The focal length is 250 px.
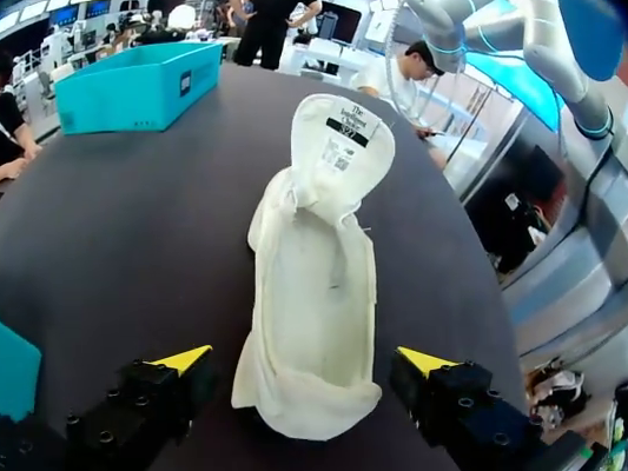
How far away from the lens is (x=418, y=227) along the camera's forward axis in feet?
1.267

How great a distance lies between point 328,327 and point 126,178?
1.111ft

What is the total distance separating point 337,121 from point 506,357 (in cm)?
40.0

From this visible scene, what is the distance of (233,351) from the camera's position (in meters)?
0.191

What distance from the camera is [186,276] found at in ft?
0.730

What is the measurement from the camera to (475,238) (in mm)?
433

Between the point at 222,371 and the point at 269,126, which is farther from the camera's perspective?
the point at 269,126

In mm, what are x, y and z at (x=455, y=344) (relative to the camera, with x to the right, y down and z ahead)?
(182, 134, 259)

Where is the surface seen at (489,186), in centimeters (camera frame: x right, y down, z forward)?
(138.1, -41.5, 158.7)

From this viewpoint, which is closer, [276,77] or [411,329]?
[411,329]

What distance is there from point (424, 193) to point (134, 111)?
590 millimetres

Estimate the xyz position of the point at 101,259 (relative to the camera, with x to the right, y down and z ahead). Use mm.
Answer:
(-231, 20, 198)

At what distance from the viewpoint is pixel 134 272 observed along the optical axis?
0.672ft

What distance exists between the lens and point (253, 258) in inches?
10.25

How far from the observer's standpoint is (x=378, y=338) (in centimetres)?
23.9

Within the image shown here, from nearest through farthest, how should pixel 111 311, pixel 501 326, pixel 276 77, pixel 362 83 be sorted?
pixel 111 311 → pixel 501 326 → pixel 276 77 → pixel 362 83

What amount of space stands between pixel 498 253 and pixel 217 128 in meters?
2.173

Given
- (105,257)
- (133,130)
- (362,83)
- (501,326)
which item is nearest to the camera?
(105,257)

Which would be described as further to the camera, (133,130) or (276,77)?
(276,77)

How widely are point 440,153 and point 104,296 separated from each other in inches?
63.11

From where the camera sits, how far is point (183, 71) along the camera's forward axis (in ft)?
1.185

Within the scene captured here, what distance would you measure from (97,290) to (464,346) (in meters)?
0.438

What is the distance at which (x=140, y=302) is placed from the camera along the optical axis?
0.621 feet
